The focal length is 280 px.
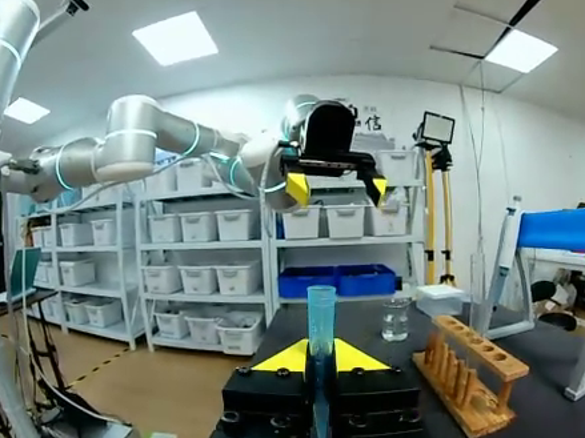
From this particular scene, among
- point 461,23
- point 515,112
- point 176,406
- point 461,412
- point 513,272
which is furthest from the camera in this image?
point 515,112

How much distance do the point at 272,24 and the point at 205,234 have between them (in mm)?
1786

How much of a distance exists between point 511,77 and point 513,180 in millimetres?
1188

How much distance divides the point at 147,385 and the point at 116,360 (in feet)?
1.986

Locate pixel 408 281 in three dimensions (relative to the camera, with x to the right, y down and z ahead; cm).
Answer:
(102.9, 55.2, 231.2)

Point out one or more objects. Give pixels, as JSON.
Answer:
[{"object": "test tube", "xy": [320, 316]}]

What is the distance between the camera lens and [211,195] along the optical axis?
7.467 ft

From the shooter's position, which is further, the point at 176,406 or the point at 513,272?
the point at 513,272

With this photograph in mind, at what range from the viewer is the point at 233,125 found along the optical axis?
271.9 centimetres

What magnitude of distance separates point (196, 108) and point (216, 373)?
2.574 m

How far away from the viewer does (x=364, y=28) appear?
6.166 feet

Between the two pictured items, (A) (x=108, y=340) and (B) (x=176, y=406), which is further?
(A) (x=108, y=340)

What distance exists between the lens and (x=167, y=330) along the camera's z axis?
2160mm

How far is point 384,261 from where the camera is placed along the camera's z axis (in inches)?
97.41

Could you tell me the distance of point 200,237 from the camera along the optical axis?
2.183m

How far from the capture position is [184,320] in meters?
2.187

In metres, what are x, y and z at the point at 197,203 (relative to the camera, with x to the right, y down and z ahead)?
(-0.921, -0.164, 2.628)

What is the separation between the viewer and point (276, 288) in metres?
2.028
